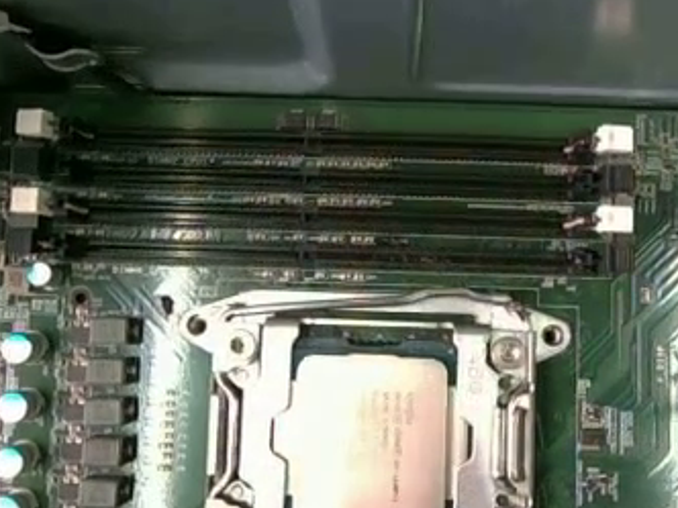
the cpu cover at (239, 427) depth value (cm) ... 21.0
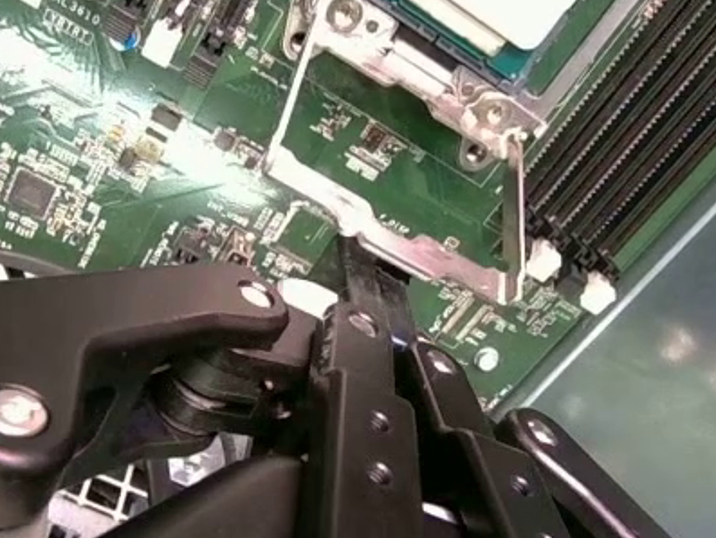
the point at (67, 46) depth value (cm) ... 18.0
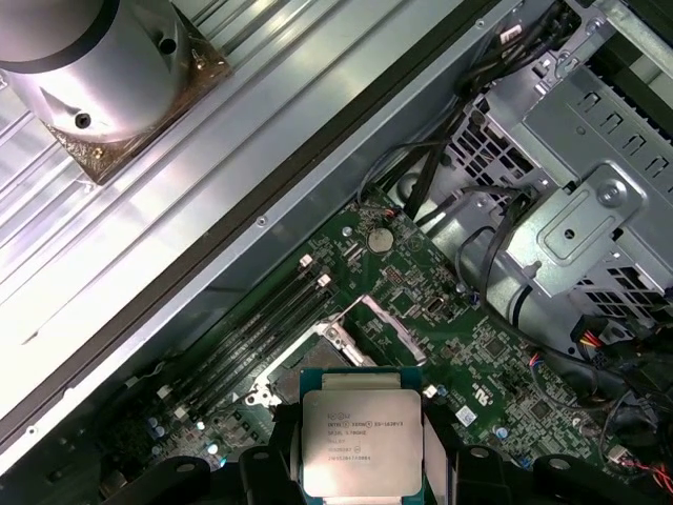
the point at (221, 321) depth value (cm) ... 33.1
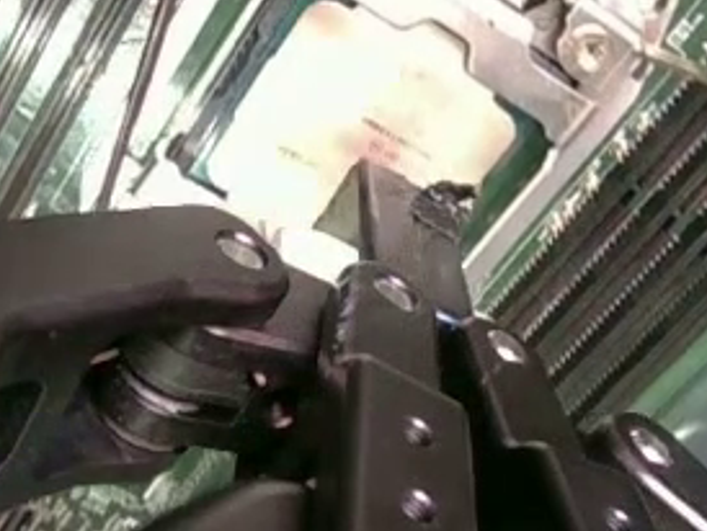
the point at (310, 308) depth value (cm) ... 12.4
